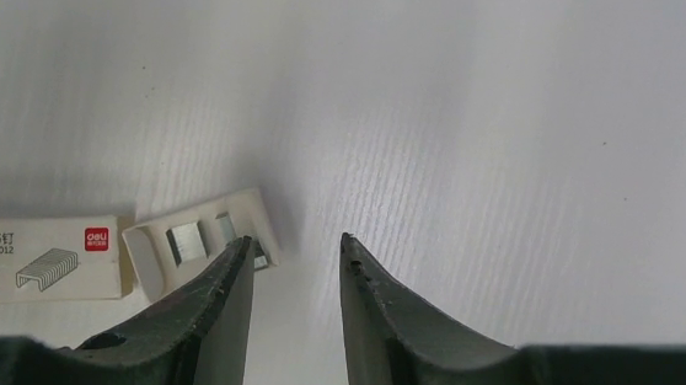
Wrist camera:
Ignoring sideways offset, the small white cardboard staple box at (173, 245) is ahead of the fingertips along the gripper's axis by 1 inch.
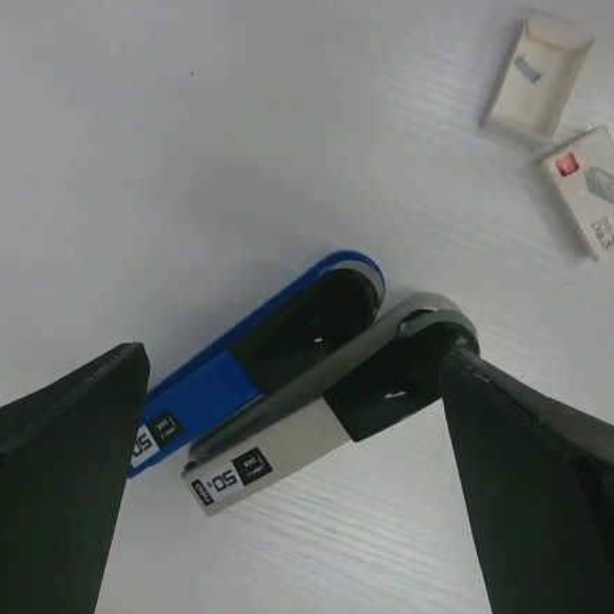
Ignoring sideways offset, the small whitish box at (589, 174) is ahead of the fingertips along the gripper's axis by 5 inches.
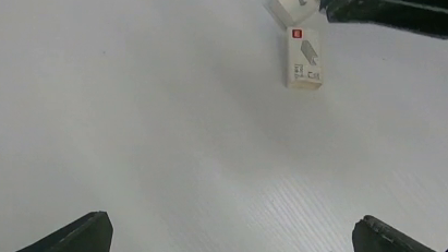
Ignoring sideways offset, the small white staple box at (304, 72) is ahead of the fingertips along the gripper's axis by 9 inches.
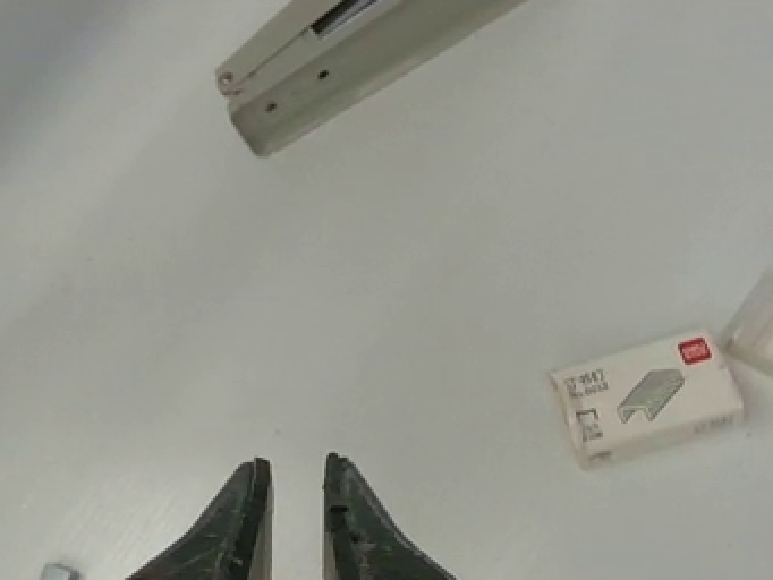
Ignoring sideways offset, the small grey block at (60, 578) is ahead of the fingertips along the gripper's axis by 3 inches.
